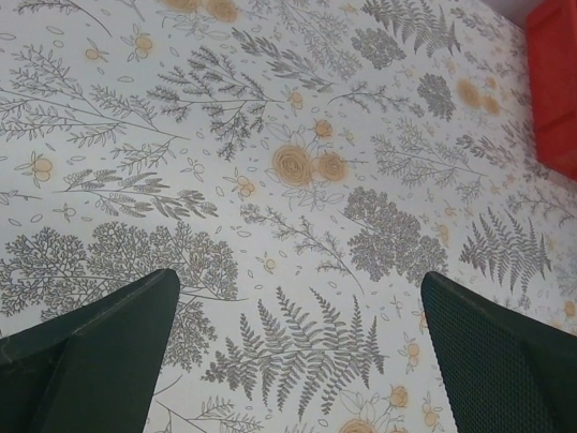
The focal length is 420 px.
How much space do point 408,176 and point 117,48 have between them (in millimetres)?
290

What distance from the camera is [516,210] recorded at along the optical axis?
1.634 ft

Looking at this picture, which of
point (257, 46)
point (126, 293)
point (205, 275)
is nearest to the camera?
point (126, 293)

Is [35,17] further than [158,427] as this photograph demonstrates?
Yes

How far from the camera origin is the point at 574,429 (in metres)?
0.064

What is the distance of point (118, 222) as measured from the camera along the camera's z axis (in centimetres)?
29.6

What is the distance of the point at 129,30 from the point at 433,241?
33.6 centimetres

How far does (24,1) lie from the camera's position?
31.3 cm

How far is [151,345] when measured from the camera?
126 mm

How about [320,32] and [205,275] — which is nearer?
[205,275]

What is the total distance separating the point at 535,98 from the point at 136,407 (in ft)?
2.093

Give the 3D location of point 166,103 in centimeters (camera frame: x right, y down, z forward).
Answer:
(-9.7, -9.0, 33.9)

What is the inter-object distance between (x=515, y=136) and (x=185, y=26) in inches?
16.82

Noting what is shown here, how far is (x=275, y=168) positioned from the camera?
36.5 cm

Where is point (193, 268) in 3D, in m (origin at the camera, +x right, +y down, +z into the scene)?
(-0.069, 0.038, 0.309)

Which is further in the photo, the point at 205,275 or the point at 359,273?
the point at 359,273

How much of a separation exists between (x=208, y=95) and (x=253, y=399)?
24.4 cm

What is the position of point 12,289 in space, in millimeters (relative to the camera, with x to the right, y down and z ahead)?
(-168, 45, 257)

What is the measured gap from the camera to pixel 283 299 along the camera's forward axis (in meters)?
0.332

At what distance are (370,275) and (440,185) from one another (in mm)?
145

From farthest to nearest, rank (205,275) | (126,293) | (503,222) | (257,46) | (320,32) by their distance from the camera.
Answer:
(503,222), (320,32), (257,46), (205,275), (126,293)

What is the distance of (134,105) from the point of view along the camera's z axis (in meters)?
0.326

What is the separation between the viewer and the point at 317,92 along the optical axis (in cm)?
41.2
